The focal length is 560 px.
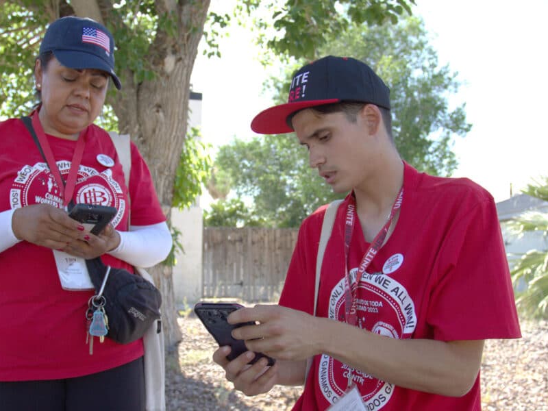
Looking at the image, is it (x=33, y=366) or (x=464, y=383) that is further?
(x=33, y=366)

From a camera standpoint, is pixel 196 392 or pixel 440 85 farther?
pixel 440 85

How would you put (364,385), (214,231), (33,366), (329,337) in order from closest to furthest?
(329,337) → (364,385) → (33,366) → (214,231)

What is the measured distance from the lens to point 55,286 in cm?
203

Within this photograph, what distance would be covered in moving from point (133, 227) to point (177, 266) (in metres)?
10.9

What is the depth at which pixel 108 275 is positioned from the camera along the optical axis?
82.9 inches

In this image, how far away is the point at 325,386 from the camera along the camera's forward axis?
1.73 m

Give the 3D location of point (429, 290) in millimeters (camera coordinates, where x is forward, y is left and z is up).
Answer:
(1528, -420, -231)

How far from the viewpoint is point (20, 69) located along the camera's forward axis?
6.85 metres

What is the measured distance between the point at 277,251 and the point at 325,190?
369 cm

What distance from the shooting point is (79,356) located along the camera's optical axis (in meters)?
2.00

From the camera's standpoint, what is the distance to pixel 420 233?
5.22ft

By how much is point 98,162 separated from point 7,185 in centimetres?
36

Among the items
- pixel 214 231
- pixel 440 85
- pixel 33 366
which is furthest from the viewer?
pixel 440 85

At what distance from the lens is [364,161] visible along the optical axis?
1789 millimetres

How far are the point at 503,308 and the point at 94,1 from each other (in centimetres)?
453

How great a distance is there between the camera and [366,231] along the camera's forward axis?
1.85 metres

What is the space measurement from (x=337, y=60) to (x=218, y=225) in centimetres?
1574

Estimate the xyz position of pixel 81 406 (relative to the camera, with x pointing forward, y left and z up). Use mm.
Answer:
(1985, 697, -727)

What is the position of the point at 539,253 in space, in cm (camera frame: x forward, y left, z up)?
(973, -453, -83)

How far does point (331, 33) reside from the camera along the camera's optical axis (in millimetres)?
6609

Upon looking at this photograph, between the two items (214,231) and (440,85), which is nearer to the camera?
(214,231)

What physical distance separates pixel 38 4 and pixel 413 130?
45.0 feet
